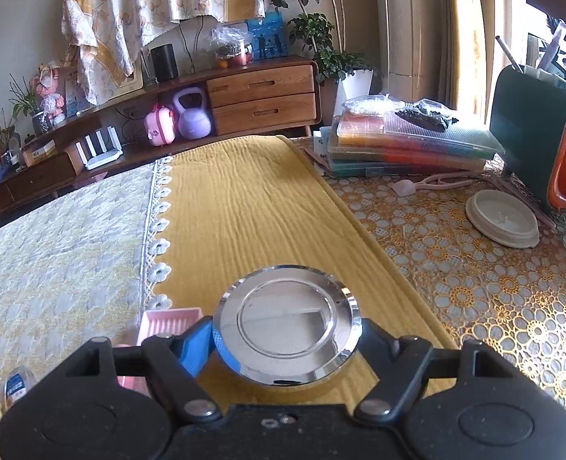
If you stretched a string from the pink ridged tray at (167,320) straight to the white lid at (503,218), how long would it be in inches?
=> About 11.7 in.
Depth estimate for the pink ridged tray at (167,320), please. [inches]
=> About 7.1 in.
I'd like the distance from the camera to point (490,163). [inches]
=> About 12.3 in.
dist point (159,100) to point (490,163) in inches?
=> About 59.7 in.
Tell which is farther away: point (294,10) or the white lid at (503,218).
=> Point (294,10).
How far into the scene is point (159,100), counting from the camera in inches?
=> About 53.7 in.
